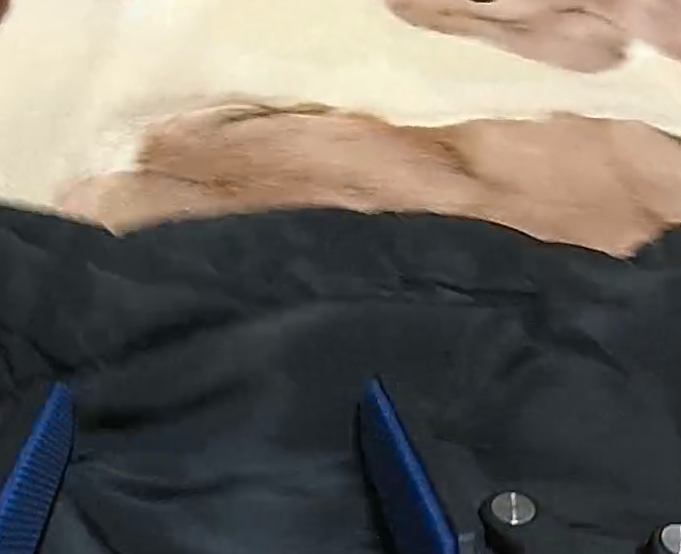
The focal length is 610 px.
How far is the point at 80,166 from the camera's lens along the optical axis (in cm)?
23.6

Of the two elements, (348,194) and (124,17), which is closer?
(348,194)

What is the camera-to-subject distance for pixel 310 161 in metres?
0.271

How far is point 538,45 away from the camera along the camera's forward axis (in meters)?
0.378

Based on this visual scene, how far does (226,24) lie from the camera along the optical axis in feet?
0.996

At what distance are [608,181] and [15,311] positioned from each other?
11.56 inches

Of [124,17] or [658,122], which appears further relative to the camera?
[658,122]

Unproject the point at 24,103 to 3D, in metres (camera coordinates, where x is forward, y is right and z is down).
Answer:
(0.246, -0.145, -0.080)

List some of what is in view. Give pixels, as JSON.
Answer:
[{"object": "large black padded garment", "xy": [419, 340]}]

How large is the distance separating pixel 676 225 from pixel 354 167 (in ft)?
0.622

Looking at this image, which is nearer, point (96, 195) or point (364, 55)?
point (96, 195)

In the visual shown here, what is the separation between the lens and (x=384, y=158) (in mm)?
282

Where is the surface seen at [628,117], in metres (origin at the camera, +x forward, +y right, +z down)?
(0.354, 0.190, -0.096)

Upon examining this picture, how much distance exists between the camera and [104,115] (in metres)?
0.252

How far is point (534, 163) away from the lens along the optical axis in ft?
0.998

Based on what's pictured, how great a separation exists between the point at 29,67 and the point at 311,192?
0.504 ft

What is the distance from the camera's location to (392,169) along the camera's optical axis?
27.9 centimetres

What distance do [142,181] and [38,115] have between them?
6.4 centimetres
